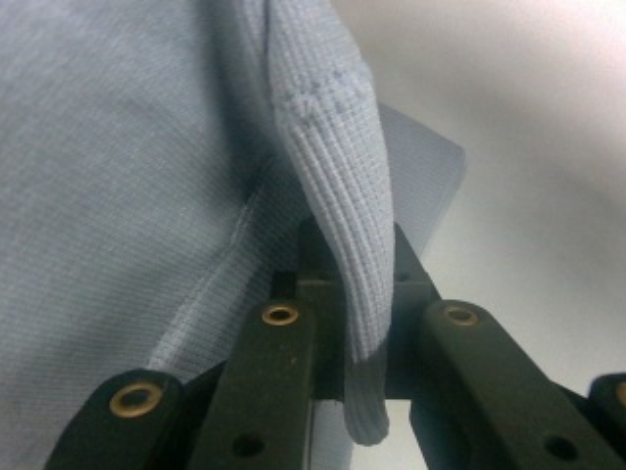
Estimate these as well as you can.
As for pixel (533, 277) and pixel (484, 44), the farther away is pixel (484, 44).
The depth at pixel (525, 312) is 14.1 centimeters.
Pixel (429, 24) sits 17.5 centimeters from the camera.
The camera's distance to pixel (544, 196) comes out to 15.8 centimeters.
